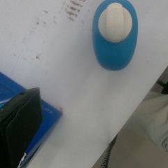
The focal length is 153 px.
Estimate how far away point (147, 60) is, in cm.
32.8
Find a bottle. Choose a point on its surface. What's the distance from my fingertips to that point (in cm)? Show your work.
Where the fingertips would meet: pixel (104, 94), depth ≈ 11.4 cm
Bottle: pixel (115, 38), depth ≈ 14.9 cm
Forward = object depth − fingertip depth = 14.9 − 11.4 = 3.5 cm
Right of the fingertips ≈ 1.3 cm
Down from the fingertips ≈ -5.2 cm
Distance = √(forward² + right² + down²) = √(3.5² + 1.3² + (-5.2)²) = 6.4 cm
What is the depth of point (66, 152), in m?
0.390
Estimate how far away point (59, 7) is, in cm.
33.0
